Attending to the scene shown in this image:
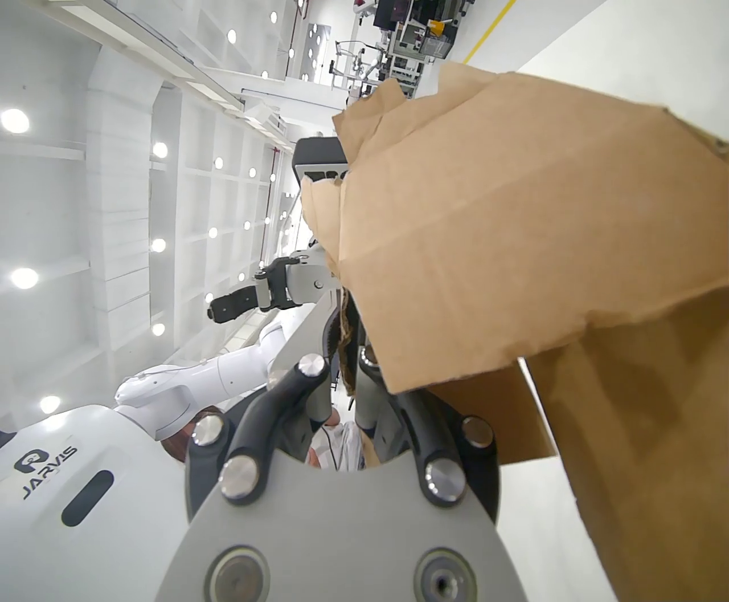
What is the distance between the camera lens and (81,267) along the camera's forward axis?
10.775 ft

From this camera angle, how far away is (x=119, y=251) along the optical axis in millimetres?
3580

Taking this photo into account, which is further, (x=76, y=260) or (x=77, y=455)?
(x=76, y=260)

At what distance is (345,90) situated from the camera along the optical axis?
13.025 ft

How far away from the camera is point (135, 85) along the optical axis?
3.291m

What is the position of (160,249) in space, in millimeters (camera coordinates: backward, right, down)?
(-4207, -3175, -583)

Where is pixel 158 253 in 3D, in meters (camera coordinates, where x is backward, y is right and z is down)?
(-4.219, -3.223, -0.521)

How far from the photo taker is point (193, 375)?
514 mm

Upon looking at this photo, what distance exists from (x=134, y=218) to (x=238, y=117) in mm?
2545

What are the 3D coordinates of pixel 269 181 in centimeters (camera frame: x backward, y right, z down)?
(-655.1, -218.0, -255.7)

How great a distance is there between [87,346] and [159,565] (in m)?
4.797

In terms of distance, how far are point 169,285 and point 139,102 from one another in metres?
2.643

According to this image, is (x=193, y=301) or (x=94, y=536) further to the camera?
(x=193, y=301)

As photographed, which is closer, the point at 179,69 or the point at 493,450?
the point at 493,450

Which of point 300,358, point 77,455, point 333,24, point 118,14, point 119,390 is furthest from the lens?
point 333,24

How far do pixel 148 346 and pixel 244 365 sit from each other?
194.48 inches

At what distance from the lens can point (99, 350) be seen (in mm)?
3537

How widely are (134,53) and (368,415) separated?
498.5 centimetres

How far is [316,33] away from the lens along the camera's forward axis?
4.868 metres

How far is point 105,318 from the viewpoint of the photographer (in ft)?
11.599

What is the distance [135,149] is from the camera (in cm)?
353.4

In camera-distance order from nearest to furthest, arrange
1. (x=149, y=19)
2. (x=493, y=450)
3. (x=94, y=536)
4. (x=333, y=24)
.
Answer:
(x=493, y=450)
(x=94, y=536)
(x=149, y=19)
(x=333, y=24)

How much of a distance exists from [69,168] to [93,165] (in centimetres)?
25.7
